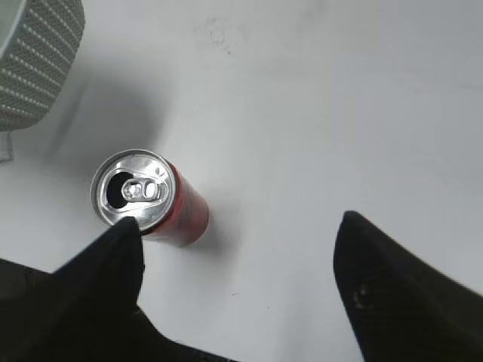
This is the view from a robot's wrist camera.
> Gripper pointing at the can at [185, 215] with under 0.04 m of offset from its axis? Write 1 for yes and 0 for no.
0
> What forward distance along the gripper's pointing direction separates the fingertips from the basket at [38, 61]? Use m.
0.17 m
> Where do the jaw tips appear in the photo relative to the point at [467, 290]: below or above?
above
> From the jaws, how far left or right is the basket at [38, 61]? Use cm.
left 13 cm
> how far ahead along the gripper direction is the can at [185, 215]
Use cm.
13 cm
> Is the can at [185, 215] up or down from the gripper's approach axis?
down
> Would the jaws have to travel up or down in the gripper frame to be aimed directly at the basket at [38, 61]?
up
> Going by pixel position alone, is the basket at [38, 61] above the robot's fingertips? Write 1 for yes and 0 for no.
1
